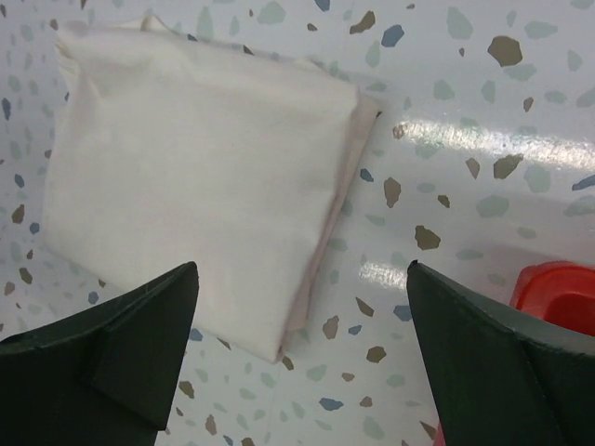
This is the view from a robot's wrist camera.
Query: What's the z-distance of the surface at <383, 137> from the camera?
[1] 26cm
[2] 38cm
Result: 1
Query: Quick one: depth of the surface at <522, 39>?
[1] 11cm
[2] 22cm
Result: 2
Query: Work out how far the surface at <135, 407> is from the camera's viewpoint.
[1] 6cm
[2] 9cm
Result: 2
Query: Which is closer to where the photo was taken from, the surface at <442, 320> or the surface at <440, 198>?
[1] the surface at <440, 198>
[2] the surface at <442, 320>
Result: 2
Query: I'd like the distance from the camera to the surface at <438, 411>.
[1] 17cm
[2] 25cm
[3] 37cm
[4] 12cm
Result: 4
